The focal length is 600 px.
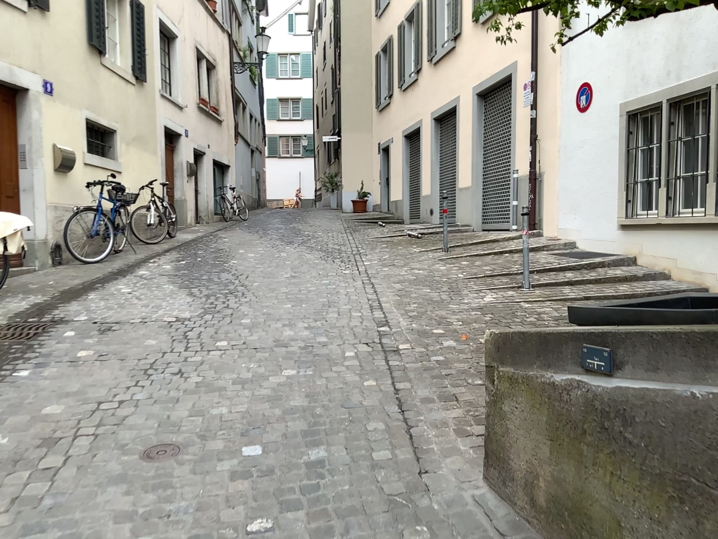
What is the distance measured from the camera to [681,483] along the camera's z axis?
1.56m

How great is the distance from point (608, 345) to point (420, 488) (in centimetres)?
98

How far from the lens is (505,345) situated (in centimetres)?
228

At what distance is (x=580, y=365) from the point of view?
184 centimetres

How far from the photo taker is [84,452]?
2.74 metres

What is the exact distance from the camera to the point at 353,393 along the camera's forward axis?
336 centimetres

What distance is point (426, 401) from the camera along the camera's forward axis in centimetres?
321

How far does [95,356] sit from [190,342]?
2.12 feet

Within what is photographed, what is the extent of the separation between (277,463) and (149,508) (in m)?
0.56

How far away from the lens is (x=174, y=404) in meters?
3.25

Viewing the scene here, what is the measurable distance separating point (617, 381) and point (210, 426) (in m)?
2.00

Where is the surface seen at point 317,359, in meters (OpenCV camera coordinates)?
(-0.24, 0.59, 3.95)

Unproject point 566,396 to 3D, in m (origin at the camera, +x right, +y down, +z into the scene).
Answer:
(0.70, 0.41, 1.95)

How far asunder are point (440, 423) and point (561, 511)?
3.31 ft

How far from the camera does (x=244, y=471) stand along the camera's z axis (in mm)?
2535

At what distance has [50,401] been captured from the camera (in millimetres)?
3312

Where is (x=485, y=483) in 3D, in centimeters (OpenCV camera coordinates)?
(53, 85, 238)
